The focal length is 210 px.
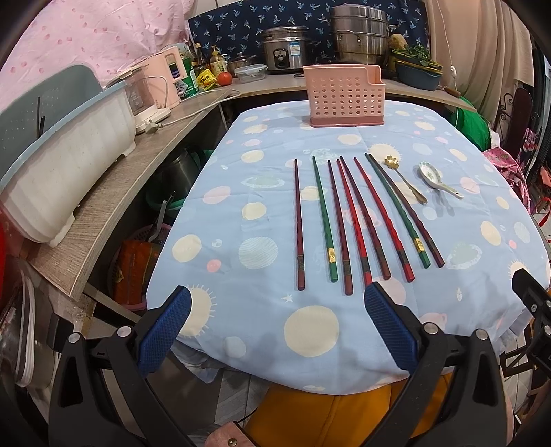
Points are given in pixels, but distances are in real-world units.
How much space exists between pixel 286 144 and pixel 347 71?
0.711ft

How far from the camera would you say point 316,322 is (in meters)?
0.19

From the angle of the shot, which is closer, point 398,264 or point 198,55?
point 398,264

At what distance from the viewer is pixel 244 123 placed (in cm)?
54.8

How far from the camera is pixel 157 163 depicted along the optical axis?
0.35 meters

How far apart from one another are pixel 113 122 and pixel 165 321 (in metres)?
0.47

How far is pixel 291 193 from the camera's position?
315mm

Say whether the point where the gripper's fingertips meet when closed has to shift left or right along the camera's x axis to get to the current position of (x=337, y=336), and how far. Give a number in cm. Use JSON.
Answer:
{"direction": "right", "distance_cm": 5.8}

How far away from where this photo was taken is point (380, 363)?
0.15 meters

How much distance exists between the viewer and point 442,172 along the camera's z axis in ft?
0.95

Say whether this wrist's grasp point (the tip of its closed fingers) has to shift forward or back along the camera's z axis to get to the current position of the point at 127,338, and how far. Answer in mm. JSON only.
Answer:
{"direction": "back", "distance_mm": 73}

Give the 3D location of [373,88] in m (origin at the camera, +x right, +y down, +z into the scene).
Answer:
(0.217, -0.303, 0.367)

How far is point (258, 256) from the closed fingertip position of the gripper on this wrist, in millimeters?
122

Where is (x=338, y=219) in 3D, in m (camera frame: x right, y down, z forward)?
(0.080, -0.005, 0.267)

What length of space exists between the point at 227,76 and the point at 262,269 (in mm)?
991

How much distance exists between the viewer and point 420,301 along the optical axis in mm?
174

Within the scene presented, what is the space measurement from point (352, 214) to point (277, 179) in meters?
0.14

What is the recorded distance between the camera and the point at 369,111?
0.41 meters

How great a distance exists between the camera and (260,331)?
0.19 meters

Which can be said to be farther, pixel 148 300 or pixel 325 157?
pixel 325 157

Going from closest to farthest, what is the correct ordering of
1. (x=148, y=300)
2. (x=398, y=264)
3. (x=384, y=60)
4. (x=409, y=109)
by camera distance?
(x=398, y=264) → (x=148, y=300) → (x=409, y=109) → (x=384, y=60)

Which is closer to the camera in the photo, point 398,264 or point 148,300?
point 398,264

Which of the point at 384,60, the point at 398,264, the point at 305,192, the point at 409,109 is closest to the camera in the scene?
the point at 398,264

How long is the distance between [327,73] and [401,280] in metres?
0.41

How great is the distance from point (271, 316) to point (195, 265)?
0.12 m

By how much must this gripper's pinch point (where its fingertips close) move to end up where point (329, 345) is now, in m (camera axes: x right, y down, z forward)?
(0.050, 0.079, 0.040)

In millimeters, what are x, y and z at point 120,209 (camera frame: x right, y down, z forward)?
(-246, -21, 269)
